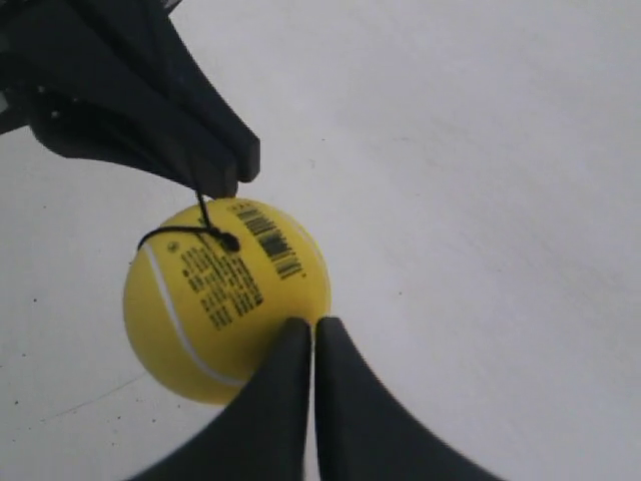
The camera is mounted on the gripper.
the ball seen at (225, 295) camera distance = 0.111 meters.
the surface at (141, 93) distance from viewpoint = 0.130 meters.
